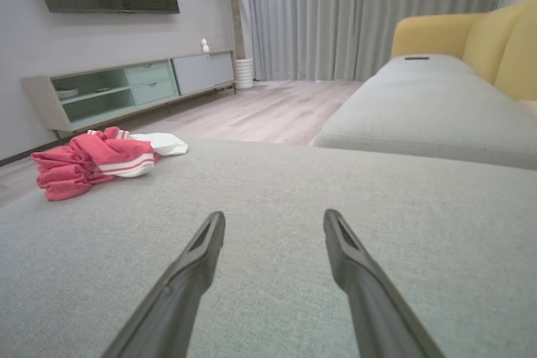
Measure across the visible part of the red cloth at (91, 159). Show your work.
True size ≈ 16.4 cm
Edges: (37, 180), (143, 141)
Size in the image = √((143 - 37)² + (180 - 141)²) = 113 px
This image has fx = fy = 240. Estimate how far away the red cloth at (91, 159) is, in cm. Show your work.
Distance from the camera = focal length × true size / size in the image = 240 × 16.4 / 113 = 34.8 cm
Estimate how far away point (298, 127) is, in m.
1.808
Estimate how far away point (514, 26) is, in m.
1.060
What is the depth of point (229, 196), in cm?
31.0
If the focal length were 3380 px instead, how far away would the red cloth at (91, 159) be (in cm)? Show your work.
Distance from the camera = focal length × true size / size in the image = 3380 × 16.4 / 113 = 490.5 cm
